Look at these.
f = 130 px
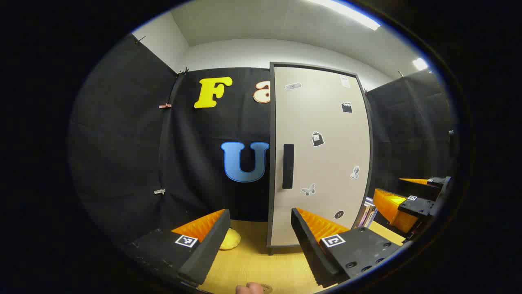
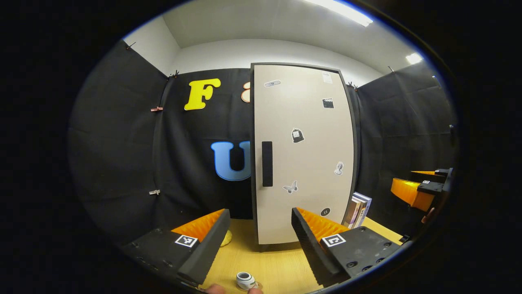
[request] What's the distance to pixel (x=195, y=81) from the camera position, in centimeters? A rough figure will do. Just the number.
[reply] 92
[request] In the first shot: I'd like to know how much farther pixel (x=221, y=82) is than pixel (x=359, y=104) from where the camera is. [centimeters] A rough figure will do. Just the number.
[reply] 56
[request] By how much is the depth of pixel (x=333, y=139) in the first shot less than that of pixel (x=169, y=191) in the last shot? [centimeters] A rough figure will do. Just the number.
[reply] 42
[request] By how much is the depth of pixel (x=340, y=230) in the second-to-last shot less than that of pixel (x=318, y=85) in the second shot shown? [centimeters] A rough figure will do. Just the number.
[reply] 33
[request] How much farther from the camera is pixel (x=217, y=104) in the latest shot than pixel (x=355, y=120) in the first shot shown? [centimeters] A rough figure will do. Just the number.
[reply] 55
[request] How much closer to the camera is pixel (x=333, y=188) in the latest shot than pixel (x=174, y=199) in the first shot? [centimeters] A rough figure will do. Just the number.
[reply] 40
